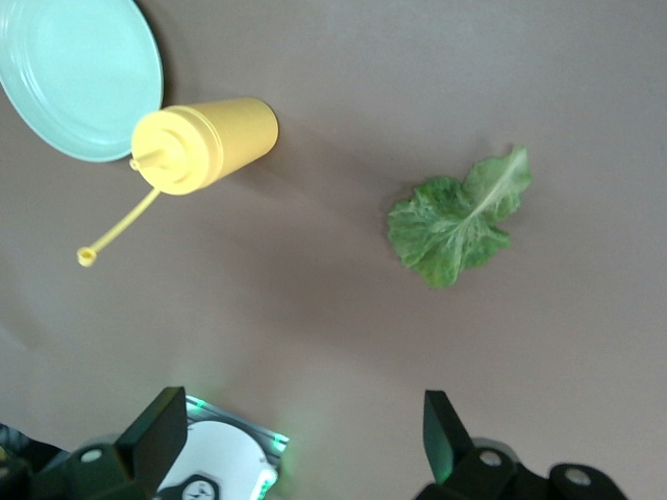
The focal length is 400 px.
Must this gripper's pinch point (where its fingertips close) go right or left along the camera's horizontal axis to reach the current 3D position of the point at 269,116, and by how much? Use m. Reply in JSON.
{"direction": "left", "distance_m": 0.057}

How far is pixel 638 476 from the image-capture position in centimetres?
52.9

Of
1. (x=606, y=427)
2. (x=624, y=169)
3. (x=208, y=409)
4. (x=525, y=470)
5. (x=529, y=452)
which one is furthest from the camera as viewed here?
(x=208, y=409)

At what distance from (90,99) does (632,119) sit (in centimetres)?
56.5

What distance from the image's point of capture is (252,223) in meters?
0.49

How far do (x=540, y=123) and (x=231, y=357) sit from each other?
19.00 inches

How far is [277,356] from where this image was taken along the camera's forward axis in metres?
0.56

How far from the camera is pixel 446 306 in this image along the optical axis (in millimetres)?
483

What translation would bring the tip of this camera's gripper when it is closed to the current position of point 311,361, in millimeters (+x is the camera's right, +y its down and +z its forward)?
(-23, 92, 390)

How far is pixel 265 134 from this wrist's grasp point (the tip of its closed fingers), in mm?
297

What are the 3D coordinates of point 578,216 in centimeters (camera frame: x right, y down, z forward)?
(25.1, -3.7, 41.3)

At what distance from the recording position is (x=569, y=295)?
0.45 meters

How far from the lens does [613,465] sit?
52.9 centimetres

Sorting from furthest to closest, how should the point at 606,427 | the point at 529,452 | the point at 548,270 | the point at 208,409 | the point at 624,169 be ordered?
the point at 208,409
the point at 529,452
the point at 606,427
the point at 548,270
the point at 624,169

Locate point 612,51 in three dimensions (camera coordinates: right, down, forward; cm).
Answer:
(24.4, -17.7, 35.3)

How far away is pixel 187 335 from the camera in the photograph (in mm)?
577

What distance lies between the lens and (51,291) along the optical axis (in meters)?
0.59

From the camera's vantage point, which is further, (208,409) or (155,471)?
(208,409)

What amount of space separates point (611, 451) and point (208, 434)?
1.830ft

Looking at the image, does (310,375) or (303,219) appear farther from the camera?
(310,375)

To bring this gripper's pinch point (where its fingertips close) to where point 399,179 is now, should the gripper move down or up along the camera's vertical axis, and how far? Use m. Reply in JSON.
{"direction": "up", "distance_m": 0.137}

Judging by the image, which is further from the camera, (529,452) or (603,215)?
(529,452)

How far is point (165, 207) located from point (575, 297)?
49.5 cm

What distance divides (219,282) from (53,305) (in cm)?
28.6

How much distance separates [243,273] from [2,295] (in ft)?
1.34

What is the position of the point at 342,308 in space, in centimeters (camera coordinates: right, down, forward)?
(0.8, 7.2, 51.1)

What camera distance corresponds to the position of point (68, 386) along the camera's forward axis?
2.203ft
